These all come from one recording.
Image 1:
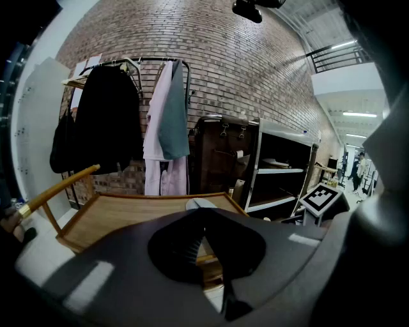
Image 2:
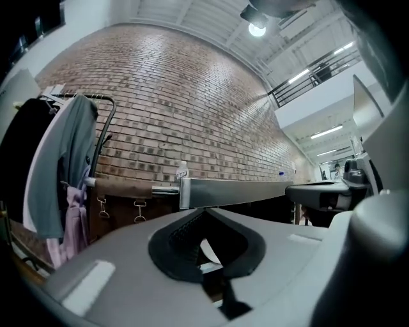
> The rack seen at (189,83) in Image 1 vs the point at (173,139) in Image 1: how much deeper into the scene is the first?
7.1 in
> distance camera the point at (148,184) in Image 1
20.1 in
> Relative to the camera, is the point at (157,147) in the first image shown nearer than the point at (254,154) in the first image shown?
yes
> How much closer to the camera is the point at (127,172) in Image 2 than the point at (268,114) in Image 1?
18.2 in
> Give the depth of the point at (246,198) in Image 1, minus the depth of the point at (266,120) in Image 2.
-46.2 in
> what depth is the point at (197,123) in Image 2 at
34.7 in
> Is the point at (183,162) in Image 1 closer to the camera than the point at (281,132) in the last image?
yes
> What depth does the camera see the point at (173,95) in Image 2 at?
32.6 in
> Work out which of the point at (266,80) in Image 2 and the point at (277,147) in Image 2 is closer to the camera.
the point at (277,147) in Image 2
